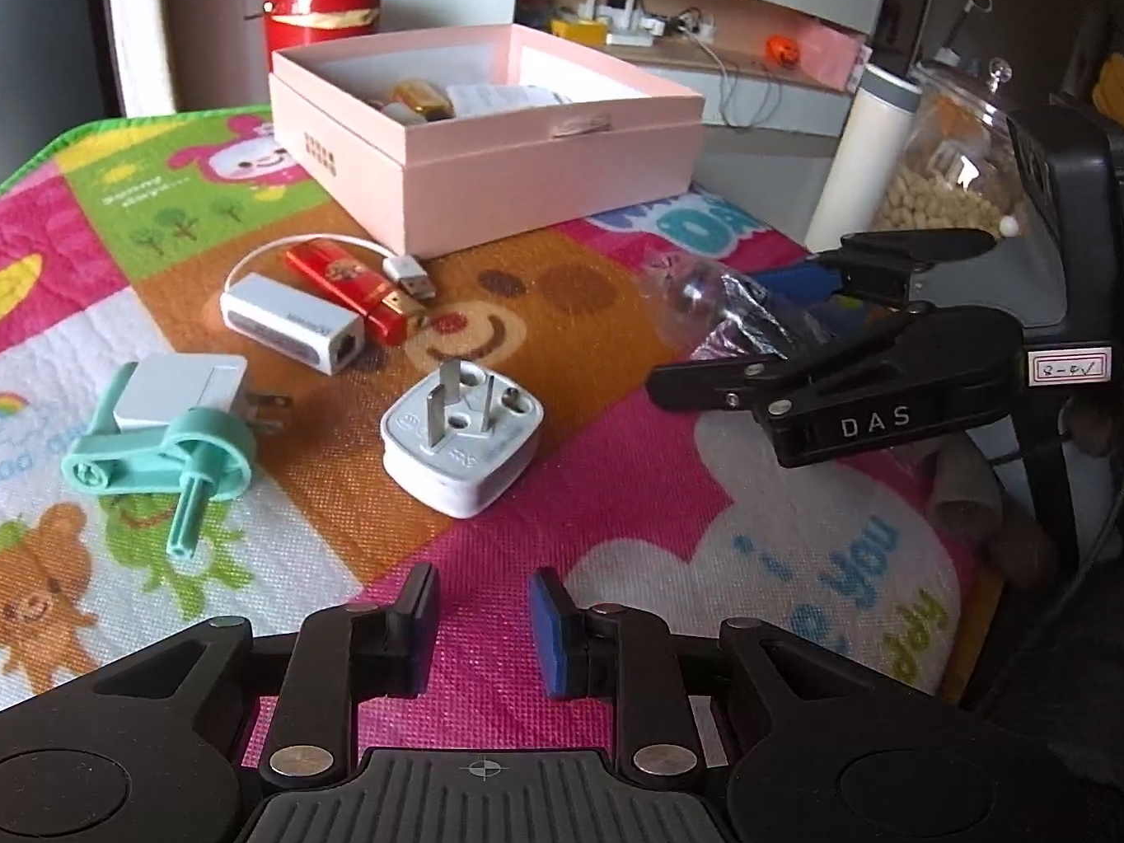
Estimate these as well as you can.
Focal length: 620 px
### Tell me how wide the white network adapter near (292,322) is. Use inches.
1 in.

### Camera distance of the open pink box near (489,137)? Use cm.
25 cm.

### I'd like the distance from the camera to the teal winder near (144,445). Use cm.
17 cm.

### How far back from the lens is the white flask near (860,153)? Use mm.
491 mm.

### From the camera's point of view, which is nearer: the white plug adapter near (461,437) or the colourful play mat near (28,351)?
The white plug adapter.

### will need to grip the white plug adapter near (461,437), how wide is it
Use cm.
4 cm.

